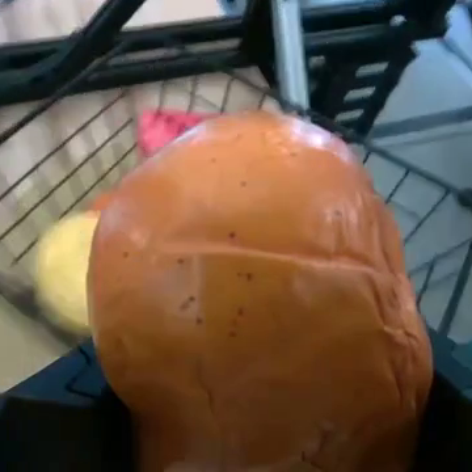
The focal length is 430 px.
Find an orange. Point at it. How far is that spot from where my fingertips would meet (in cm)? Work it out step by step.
Where the fingertips would meet: at (249, 314), depth ≈ 11.0 cm
Orange: at (257, 283), depth ≈ 5.9 cm
Ahead = object depth − fingertip depth = 5.9 − 11.0 = -5.1 cm
Right of the fingertips ≈ -0.4 cm
Down from the fingertips ≈ -1.3 cm
Straight-line distance = √(ahead² + right² + down²) = √((-5.1)² + (-0.4)² + (-1.3)²) = 5.3 cm
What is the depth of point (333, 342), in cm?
5.9
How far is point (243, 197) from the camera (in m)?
0.063
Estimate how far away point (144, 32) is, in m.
0.498
